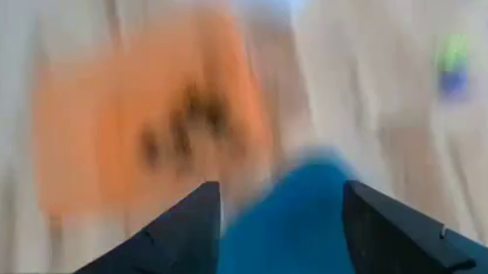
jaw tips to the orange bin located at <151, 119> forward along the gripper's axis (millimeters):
238
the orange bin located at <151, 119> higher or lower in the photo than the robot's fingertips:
higher
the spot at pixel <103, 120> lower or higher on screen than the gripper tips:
higher
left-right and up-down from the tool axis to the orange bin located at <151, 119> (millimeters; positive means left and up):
+103, -57
